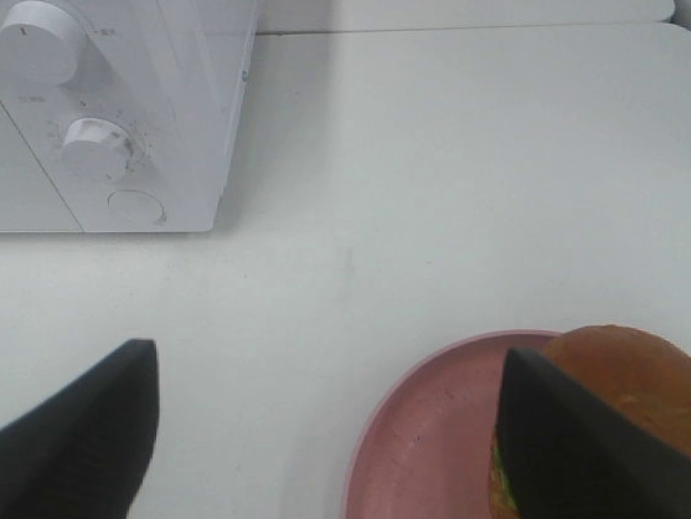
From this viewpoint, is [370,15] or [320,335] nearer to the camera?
[320,335]

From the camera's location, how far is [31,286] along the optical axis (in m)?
0.429

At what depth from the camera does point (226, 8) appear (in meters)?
0.455

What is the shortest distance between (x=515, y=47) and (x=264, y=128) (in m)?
0.235

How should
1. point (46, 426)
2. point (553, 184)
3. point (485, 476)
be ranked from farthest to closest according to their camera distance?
point (553, 184), point (485, 476), point (46, 426)

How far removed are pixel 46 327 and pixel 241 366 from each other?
0.136m

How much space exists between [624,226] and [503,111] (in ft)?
0.447

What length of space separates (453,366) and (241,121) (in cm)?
27.5

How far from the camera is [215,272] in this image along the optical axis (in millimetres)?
428

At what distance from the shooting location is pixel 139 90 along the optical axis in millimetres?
328

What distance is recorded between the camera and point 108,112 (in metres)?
0.341

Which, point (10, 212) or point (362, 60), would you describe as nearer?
point (10, 212)

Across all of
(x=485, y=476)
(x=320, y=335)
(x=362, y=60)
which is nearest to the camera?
(x=485, y=476)

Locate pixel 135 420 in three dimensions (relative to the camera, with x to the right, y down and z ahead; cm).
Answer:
(-3.4, 2.6, 10.3)

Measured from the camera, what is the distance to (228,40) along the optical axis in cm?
46.4

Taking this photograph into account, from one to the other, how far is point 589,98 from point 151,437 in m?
0.483

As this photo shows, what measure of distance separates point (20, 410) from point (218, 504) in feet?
0.455

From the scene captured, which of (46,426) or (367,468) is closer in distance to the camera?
(46,426)

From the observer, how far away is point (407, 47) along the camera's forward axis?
0.554 meters

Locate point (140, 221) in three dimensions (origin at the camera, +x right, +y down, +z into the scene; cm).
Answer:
(-13.9, -2.6, 42.0)

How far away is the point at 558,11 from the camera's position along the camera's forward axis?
570 mm

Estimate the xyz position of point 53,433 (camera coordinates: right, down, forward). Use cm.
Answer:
(-3.7, 2.2, 8.0)

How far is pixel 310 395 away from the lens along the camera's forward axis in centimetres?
37.3
